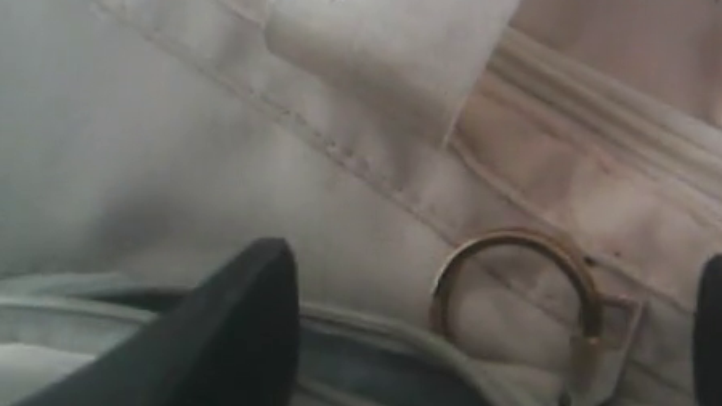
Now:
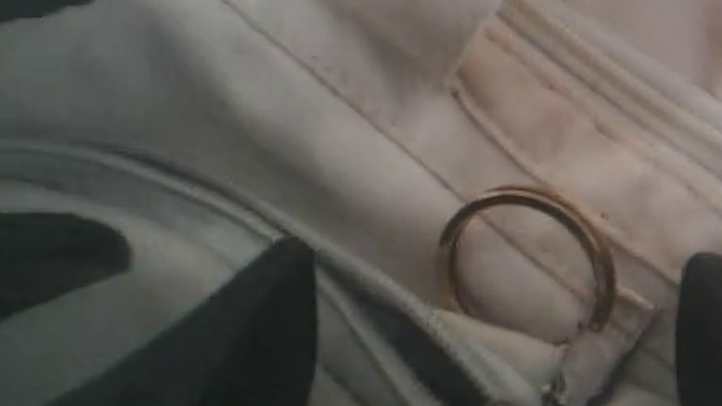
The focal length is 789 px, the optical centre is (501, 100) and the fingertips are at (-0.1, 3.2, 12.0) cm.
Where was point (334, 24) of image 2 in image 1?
[333, 100]
